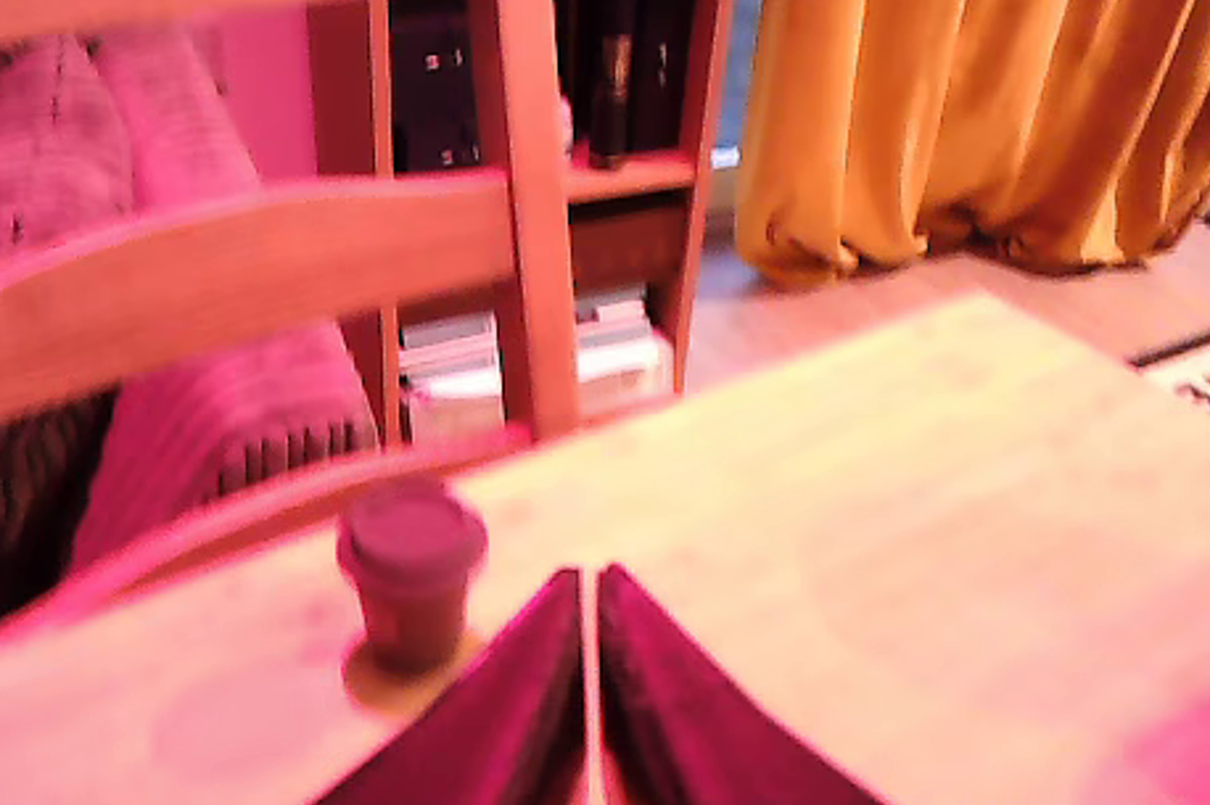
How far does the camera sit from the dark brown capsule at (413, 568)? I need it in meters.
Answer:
The camera is 0.28 m from the dark brown capsule at (413, 568).
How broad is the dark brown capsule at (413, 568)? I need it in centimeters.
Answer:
That'd be about 3 cm.
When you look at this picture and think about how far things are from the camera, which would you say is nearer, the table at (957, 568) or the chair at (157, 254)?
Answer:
The table, it seems.
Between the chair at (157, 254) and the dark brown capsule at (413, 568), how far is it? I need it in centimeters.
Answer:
About 23 cm, straight-line.
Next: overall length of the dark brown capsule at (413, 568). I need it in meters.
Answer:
Around 0.05 m, longest side.
